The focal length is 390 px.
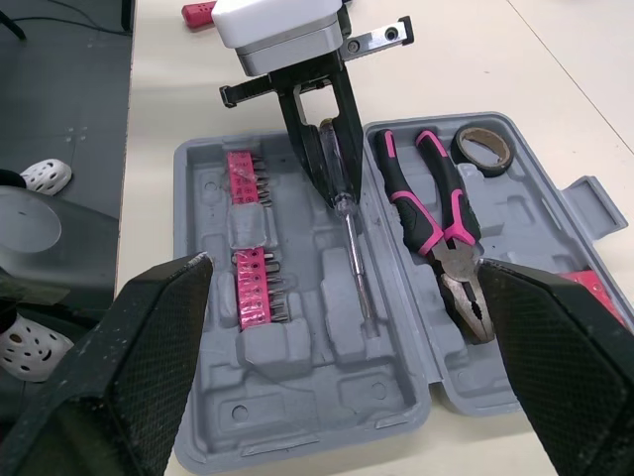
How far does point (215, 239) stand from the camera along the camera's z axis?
23.9cm

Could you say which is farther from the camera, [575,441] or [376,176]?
[376,176]

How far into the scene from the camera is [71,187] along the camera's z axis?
104.6cm

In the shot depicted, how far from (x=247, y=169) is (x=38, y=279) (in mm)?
216

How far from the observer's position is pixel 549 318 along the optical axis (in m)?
0.071

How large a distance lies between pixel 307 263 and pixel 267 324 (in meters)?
0.050

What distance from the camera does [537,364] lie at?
0.074m

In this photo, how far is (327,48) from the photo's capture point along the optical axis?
14.5cm

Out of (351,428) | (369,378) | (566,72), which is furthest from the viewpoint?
(566,72)

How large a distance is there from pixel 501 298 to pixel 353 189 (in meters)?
0.144

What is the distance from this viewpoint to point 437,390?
205 mm

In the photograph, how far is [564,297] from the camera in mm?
70

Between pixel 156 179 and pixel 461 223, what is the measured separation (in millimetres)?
204

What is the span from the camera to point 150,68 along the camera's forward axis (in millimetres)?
327

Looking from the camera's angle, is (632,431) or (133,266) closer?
(632,431)

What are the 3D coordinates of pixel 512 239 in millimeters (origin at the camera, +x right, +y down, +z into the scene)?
(126, -3, 246)

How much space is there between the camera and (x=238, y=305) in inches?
8.17

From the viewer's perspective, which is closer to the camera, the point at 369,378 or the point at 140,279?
the point at 140,279

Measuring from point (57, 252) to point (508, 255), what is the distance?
357mm

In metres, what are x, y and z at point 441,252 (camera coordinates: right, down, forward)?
(0.073, 0.005, 0.226)

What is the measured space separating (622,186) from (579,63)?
15.8 centimetres

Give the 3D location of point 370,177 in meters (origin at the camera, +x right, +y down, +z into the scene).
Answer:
(0.035, -0.043, 0.250)

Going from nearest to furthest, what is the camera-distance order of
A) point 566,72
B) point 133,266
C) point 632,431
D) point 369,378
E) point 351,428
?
point 632,431, point 351,428, point 369,378, point 133,266, point 566,72
